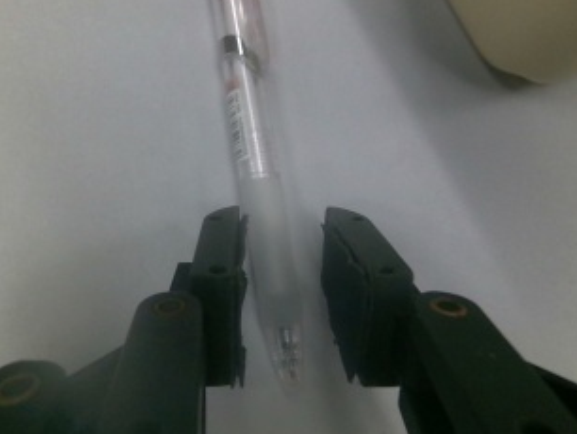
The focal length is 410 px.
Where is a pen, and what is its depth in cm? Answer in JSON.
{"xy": [236, 8], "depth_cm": 12.8}
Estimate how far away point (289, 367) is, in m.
0.110
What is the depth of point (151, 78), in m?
0.124
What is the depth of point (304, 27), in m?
0.127
